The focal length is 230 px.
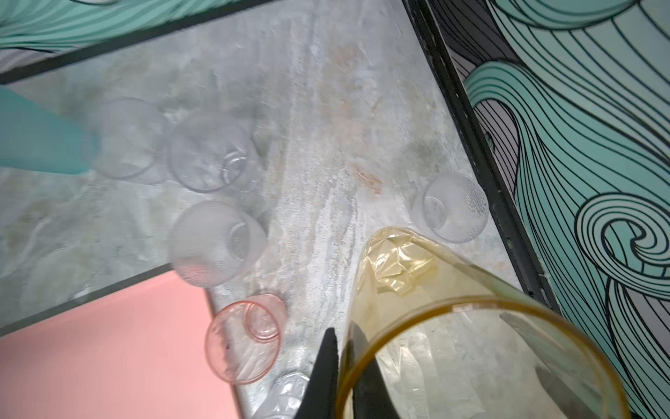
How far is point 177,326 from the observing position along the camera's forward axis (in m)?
0.303

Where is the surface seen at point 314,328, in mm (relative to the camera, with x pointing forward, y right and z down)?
(314, -33, 150)

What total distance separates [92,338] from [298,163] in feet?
1.094

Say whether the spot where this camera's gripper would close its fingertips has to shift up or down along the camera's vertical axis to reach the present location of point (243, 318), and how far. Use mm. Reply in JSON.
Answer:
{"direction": "down", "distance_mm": 85}

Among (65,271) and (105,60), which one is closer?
(65,271)

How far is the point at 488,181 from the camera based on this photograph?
363 mm

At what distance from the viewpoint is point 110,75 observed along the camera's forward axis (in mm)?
343

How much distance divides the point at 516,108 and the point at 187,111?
0.478 metres

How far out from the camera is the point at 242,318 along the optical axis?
30.9cm

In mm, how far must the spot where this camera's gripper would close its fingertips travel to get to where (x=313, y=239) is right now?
237

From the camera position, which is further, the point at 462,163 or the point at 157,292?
the point at 462,163

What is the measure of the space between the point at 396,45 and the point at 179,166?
0.372 m

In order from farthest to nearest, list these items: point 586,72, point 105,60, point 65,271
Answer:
1. point 105,60
2. point 65,271
3. point 586,72

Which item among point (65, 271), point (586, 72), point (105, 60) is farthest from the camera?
point (105, 60)

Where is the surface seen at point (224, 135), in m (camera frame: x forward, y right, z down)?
(0.342, -0.168, -0.098)

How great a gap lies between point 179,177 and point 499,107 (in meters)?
0.482

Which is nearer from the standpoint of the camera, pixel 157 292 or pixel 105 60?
pixel 157 292

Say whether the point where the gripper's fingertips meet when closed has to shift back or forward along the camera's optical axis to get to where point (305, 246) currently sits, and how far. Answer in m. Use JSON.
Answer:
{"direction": "forward", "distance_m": 0.232}

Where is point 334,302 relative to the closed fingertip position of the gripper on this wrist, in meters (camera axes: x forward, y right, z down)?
(0.224, -0.007, 0.069)

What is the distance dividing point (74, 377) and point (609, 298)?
706 millimetres

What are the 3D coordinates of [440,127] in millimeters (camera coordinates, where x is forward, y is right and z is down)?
(364, 157, -115)

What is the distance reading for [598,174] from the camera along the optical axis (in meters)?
0.282

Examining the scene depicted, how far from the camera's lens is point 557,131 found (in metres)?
0.303

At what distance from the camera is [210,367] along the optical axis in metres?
0.299

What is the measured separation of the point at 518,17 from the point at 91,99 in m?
0.587

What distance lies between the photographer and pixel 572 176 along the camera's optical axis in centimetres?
30.6

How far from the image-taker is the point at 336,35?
37.3 cm
